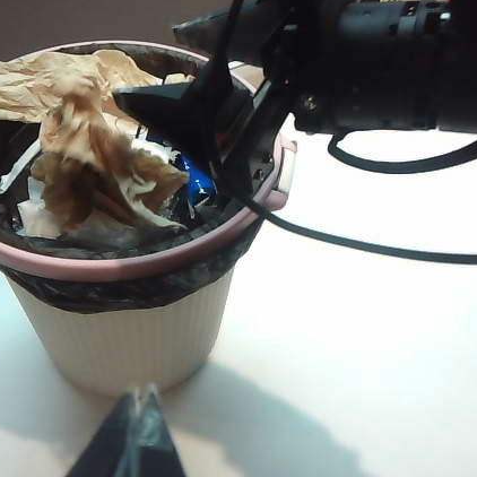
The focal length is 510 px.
> do i go right to grab the can located at <120, 319>? Reply YES or NO.
NO
> the depth at the can located at <120, 319>? Use millimetres. Tell me briefly.
Around 366 millimeters.
